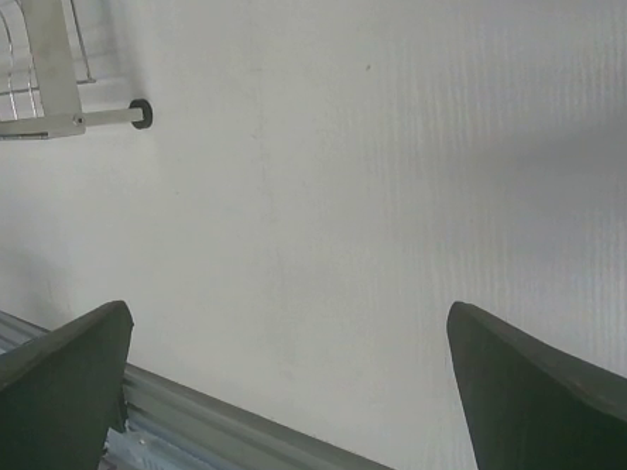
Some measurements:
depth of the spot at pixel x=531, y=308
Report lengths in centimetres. 28.0
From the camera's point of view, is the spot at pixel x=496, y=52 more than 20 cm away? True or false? True
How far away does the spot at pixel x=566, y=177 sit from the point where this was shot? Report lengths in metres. 0.254
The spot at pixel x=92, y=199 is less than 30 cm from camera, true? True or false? False
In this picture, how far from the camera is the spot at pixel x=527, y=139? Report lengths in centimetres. 26.1
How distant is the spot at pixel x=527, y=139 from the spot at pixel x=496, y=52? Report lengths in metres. 0.042
